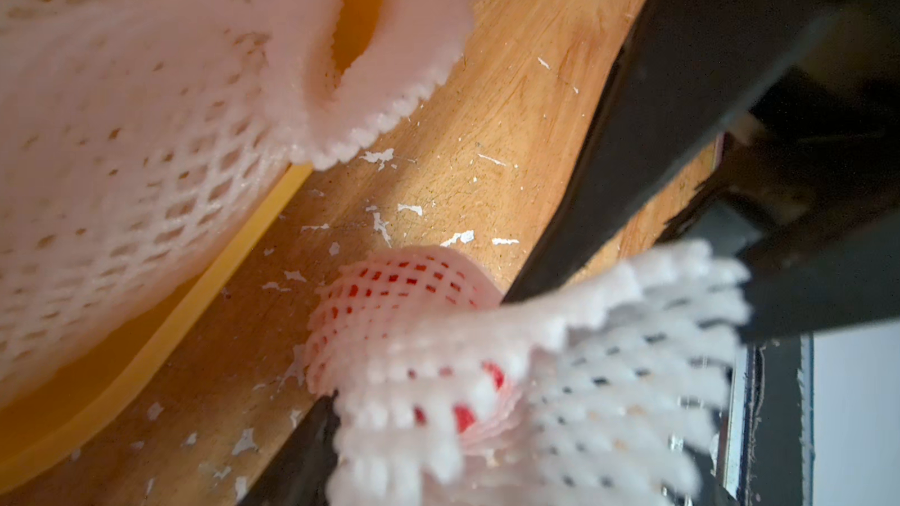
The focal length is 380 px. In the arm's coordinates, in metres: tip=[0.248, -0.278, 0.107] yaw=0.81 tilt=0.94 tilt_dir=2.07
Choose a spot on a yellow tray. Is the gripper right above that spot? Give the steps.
Yellow tray: pixel (66, 427)
Spot straight below the gripper: (362, 396)
Offset right in the picture: about -0.082 m
Offset up in the picture: about -0.001 m
Picture right, in the arm's axes = (cos(yaw), sin(yaw)) = (cos(0.81), sin(0.81)) = (0.689, 0.724)
Picture up, in the arm's axes = (-sin(yaw), cos(yaw)) = (-0.724, 0.689)
Move = offset right * picture right + offset up * picture up = -0.082 * (0.689, 0.724) + (-0.001) * (-0.724, 0.689) = (-0.056, -0.060) m
New position = tip + move = (0.248, -0.278) + (-0.056, -0.060) = (0.192, -0.338) m
Distance to move = sqrt((-0.056)^2 + (-0.060)^2) = 0.082 m
Lined up (within 0.02 m)? 0.082 >= 0.02, so no
